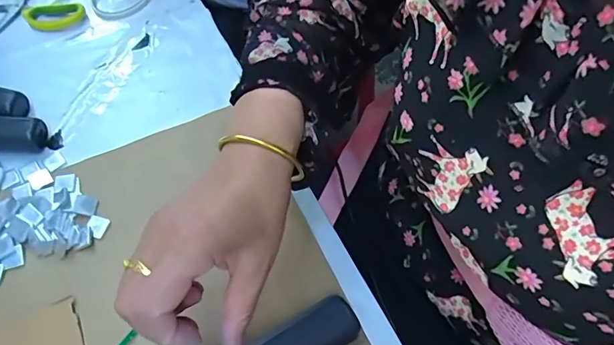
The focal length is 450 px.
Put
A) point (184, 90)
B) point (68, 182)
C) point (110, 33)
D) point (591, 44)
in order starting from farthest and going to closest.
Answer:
1. point (110, 33)
2. point (184, 90)
3. point (68, 182)
4. point (591, 44)

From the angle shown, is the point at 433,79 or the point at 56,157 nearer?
the point at 433,79

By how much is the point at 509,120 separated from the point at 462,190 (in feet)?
0.157

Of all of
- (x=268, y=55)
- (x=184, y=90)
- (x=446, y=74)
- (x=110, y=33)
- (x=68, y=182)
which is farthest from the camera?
(x=110, y=33)

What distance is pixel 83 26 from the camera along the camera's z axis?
0.563 m

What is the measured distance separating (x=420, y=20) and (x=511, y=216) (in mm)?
119

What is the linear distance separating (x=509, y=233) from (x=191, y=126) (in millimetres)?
339

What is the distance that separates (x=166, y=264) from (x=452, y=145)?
17.5 centimetres

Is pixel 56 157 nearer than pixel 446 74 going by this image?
No

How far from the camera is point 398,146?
306 mm

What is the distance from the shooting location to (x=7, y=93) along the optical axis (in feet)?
1.551

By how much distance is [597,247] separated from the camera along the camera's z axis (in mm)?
212

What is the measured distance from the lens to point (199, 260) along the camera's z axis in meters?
0.243

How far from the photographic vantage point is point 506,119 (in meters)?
0.245

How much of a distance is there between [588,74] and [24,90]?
53.6 centimetres

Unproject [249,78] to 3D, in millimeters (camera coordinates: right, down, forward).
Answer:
(-46, -71, 342)

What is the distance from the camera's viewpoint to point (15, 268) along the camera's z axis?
384 mm

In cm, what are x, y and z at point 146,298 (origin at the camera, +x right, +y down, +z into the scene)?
(-9.0, 7.0, 23.7)

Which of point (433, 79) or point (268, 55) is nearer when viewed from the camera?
point (433, 79)

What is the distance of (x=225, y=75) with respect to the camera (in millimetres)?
511

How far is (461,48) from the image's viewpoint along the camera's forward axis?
24.4cm

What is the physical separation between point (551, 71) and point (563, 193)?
0.059 meters

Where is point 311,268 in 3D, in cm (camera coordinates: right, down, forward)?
(0.2, 8.0, 37.1)
